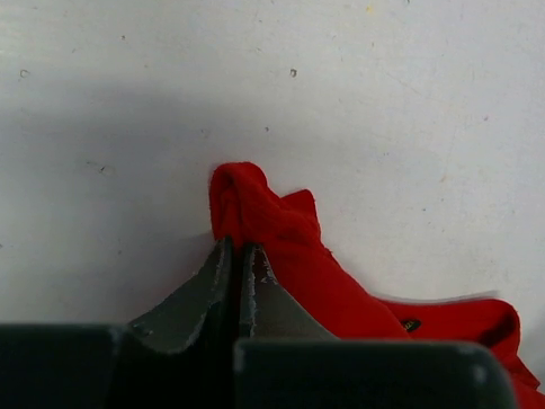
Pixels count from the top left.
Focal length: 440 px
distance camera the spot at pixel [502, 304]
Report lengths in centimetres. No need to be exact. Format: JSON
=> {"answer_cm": 27}
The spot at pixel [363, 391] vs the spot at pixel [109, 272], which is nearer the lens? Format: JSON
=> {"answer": "spot at pixel [363, 391]"}
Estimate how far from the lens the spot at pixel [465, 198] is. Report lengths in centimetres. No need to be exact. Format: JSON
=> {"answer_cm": 24}
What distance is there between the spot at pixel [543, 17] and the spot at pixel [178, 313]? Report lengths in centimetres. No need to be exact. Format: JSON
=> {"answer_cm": 26}
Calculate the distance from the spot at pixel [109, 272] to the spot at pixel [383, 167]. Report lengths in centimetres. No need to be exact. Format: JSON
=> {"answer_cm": 12}
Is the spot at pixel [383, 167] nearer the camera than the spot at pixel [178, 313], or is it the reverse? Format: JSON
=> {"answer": "spot at pixel [178, 313]"}
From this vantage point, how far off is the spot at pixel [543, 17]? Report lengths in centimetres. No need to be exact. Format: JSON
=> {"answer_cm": 24}
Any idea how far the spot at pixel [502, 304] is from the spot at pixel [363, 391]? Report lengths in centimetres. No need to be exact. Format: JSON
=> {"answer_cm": 28}
